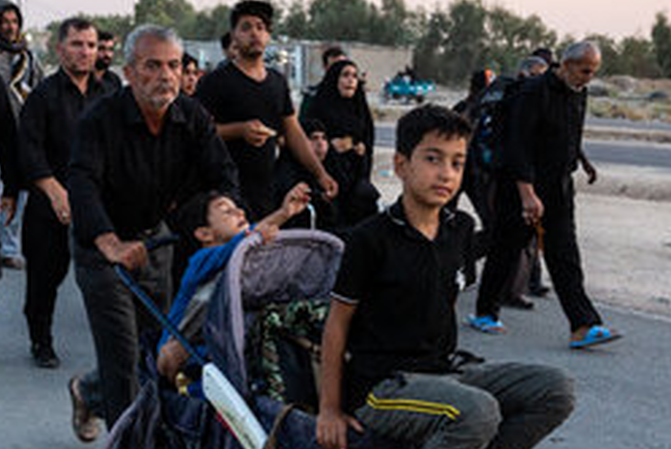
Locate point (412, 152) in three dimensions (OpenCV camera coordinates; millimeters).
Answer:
(237, -223, 4002)

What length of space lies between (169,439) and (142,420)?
145mm

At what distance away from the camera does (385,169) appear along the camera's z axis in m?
22.6

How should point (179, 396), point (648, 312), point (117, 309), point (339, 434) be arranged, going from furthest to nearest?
point (648, 312)
point (117, 309)
point (179, 396)
point (339, 434)

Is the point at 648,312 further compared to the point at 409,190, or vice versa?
the point at 648,312

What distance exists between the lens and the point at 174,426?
4.49m

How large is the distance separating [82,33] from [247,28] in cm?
102

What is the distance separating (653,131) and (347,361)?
123 feet

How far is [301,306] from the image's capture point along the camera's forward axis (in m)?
4.34

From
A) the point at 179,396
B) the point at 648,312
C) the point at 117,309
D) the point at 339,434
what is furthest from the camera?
the point at 648,312

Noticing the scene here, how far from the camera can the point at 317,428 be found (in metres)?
3.77

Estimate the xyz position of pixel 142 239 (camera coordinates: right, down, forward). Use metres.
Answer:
(-0.98, 0.07, 6.13)

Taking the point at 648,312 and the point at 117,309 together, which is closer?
the point at 117,309

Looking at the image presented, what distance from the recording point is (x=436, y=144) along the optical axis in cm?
393

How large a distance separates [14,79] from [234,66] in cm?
447

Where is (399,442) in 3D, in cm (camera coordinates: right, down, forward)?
(20, 67, 378)

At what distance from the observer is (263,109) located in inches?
311

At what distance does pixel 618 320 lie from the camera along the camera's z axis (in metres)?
9.79

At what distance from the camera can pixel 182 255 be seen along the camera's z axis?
6.55 metres

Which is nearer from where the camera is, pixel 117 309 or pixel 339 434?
pixel 339 434

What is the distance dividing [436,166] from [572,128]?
5492 millimetres

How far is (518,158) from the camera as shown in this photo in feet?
29.8

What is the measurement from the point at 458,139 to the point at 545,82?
5.46 m
